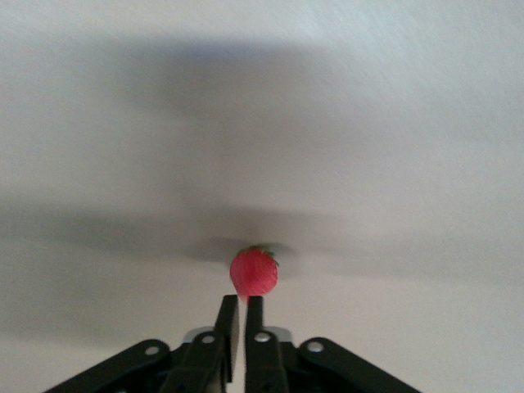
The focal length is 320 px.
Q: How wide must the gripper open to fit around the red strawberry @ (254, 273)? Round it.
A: 3cm
